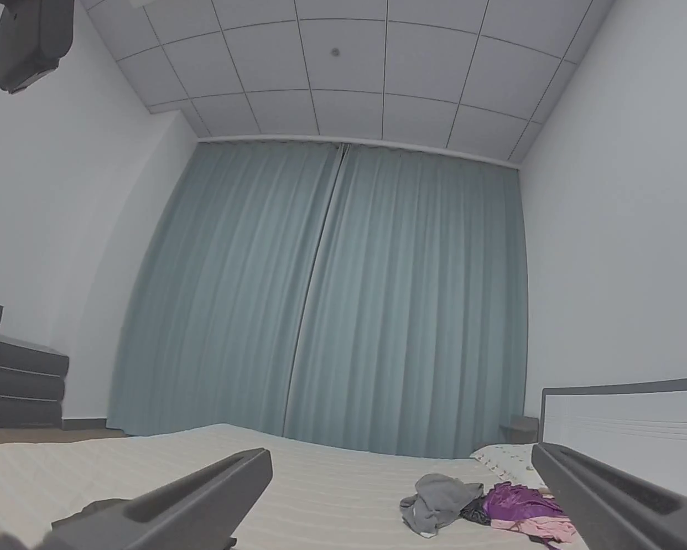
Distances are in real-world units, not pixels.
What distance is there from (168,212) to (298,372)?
2046mm

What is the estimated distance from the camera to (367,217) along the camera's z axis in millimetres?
2334

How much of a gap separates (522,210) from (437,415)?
6.189 ft

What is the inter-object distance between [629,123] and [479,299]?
1492 millimetres

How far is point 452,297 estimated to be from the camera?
6.584 ft

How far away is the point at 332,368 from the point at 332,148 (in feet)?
6.541

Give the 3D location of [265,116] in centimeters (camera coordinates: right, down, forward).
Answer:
(-75.8, -148.1, 255.9)

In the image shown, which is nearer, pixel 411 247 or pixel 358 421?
pixel 358 421

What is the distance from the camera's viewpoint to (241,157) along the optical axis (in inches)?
109.38

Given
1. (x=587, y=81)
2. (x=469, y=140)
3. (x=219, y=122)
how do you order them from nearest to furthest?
1. (x=587, y=81)
2. (x=469, y=140)
3. (x=219, y=122)

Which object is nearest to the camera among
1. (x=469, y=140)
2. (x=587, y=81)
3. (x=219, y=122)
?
(x=587, y=81)

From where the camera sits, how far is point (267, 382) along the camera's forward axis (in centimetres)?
192.5

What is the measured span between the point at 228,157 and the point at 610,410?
3519 mm

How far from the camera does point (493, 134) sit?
2.177m

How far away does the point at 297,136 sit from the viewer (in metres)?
2.731

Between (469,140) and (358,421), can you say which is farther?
(469,140)

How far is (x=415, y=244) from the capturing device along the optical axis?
2.200 metres

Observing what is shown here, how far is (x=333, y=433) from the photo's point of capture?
175.4 cm

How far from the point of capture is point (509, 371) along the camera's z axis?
1761 millimetres

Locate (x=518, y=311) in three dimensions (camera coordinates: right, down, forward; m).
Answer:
(1.315, 0.255, 1.907)

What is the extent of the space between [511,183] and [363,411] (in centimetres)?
235.8

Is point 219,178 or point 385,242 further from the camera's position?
point 219,178

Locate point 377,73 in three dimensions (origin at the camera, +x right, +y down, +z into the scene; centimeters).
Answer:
(20.3, -152.5, 195.5)
